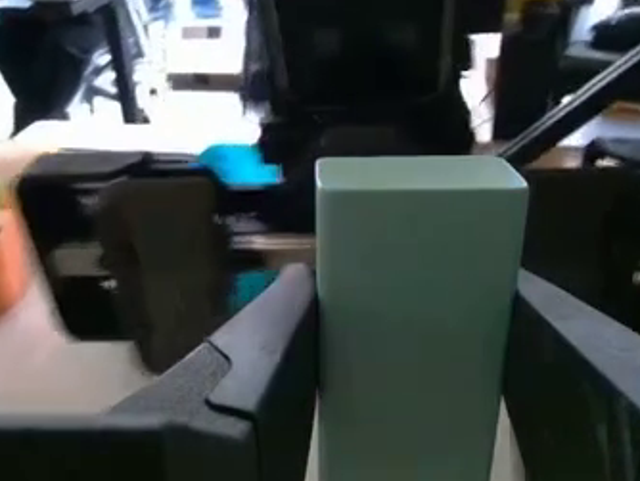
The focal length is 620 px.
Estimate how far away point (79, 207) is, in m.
0.154
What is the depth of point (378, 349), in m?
0.094
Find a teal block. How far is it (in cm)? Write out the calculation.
Position in the image: (422, 215)
Opposite edges: (320, 332), (506, 332)
Apparent size = 506 - 320 = 186 px
Physical size: about 2.8 cm
Distance from the camera = focal length * physical size / apparent size = 620 * 2.8 / 186 = 9.3 cm
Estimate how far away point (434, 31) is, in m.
0.149
